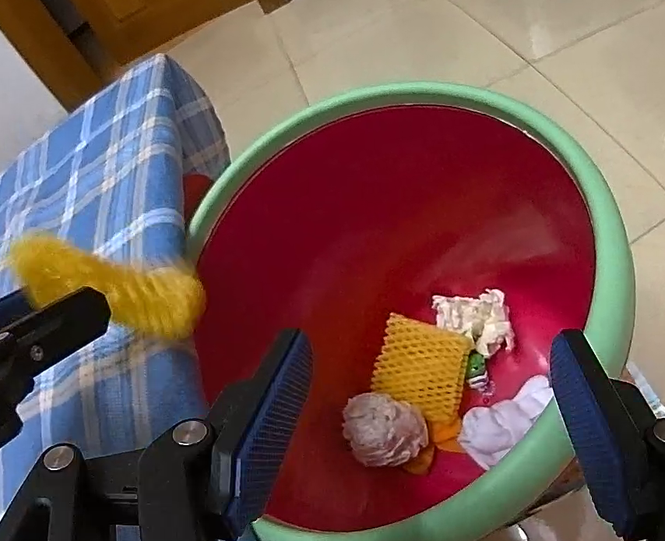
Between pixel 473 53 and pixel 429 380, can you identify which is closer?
pixel 429 380

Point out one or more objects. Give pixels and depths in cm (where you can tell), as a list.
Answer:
- red basin (369,225): 34.4 cm
- yellow foam fruit net (420,365)
- pinkish crumpled ball (386,432): 35.1 cm

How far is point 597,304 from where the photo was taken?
5.58 inches

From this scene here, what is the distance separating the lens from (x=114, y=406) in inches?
8.34

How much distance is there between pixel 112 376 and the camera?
0.222 meters

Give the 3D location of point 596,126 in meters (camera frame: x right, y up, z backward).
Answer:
(0.502, 0.273, -0.797)

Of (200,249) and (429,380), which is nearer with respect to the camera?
(200,249)

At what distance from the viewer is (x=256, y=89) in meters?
1.367

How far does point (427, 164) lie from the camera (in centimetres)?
28.8

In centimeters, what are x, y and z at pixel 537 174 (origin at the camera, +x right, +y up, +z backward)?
(10.2, 4.8, -22.3)

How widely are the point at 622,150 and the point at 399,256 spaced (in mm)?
634

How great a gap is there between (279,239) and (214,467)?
0.252 meters

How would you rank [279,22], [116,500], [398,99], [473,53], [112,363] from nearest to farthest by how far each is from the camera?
[116,500], [112,363], [398,99], [473,53], [279,22]

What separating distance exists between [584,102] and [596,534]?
801 millimetres

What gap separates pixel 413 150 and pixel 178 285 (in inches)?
6.38

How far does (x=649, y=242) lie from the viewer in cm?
65.0

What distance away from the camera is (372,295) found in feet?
1.318

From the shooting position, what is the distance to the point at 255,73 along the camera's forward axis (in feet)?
4.641
